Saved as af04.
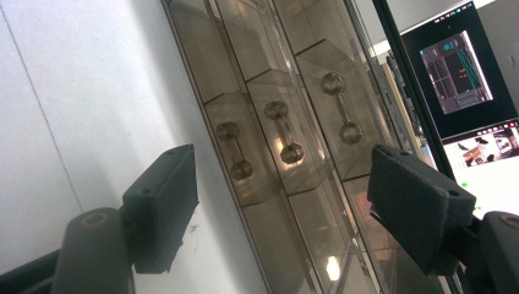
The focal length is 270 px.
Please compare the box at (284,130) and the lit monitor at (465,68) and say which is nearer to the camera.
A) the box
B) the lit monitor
A)
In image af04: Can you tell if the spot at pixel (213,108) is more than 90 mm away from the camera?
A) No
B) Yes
B)
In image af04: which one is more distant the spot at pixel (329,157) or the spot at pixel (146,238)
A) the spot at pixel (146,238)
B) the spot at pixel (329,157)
B)
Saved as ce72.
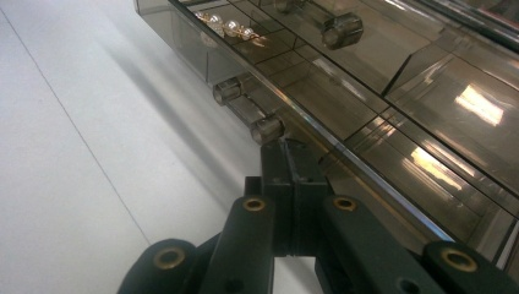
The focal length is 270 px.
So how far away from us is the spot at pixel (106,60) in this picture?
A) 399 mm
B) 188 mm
B)
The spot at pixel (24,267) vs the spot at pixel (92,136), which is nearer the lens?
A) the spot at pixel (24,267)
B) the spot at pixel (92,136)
A)
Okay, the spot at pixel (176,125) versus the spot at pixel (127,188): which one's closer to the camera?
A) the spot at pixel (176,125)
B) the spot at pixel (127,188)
B)
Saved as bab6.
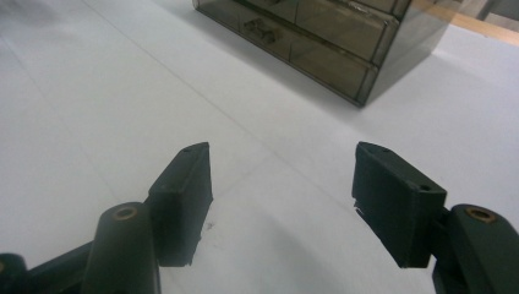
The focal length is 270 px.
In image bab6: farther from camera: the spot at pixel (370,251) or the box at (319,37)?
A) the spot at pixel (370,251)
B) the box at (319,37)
B)
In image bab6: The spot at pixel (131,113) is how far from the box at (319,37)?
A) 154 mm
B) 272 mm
A)
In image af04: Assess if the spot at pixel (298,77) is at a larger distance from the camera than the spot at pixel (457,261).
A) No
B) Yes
B)
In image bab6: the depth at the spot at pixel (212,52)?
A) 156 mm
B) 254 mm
B)
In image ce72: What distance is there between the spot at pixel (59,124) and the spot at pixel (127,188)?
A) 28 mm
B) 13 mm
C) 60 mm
C)
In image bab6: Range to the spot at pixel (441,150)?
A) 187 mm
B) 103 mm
A)
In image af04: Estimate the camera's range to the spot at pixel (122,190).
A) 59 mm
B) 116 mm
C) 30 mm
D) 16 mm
B)
